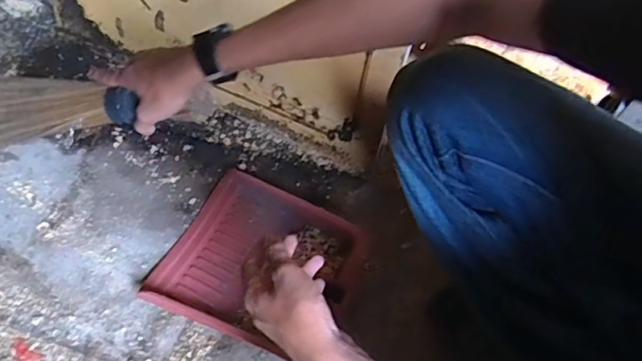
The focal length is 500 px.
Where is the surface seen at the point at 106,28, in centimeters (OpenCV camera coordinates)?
(-45.0, -32.0, 99.7)

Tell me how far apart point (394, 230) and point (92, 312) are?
51.1 cm

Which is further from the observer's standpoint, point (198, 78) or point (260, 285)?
point (198, 78)

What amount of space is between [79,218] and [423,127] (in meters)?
0.627

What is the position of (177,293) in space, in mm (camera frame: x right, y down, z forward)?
(-216, 169, 732)

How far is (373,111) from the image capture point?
2.610ft

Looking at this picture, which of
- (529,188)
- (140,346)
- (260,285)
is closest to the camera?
(260,285)

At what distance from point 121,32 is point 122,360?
64.5 cm

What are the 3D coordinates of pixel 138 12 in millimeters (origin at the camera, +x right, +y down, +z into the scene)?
(-350, -324, 918)

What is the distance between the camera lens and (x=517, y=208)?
463mm

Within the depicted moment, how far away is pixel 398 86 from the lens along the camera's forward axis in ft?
1.666

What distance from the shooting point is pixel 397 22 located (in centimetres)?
40.0

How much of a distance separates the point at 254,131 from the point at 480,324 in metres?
0.514

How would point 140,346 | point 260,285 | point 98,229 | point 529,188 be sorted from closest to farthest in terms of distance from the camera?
point 260,285 < point 529,188 < point 140,346 < point 98,229

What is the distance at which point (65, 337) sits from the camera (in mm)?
695

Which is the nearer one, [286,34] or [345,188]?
[286,34]

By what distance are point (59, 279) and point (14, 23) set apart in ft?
2.373

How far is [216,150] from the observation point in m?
0.920

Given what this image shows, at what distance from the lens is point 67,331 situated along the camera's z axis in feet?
2.294

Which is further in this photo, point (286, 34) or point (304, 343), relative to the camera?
point (286, 34)

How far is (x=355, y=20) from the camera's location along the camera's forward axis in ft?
1.335

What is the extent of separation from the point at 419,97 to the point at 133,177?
59.1cm

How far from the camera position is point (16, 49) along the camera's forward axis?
41.90 inches
